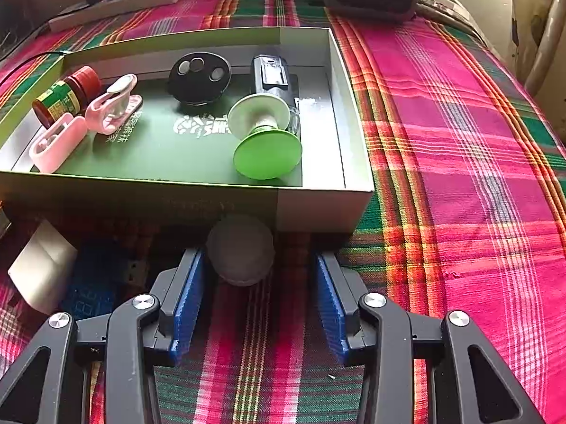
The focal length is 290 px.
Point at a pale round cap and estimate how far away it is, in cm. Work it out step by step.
Pixel: (241, 250)
Edge pixels: (231, 285), (249, 215)
Apparent span = √((249 - 231)² + (285 - 215)²) = 72 px
Actual span ≈ 3.0 cm
Depth = focal length · actual span / apparent span = 290 · 3.0 / 72 = 12.1 cm
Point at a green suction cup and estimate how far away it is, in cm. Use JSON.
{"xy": [267, 151], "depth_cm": 13.6}
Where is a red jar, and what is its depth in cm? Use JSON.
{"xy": [68, 94], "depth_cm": 18.3}
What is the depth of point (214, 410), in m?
0.086
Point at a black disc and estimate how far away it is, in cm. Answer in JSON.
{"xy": [199, 77], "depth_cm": 19.1}
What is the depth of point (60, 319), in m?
0.063
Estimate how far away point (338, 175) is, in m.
0.152
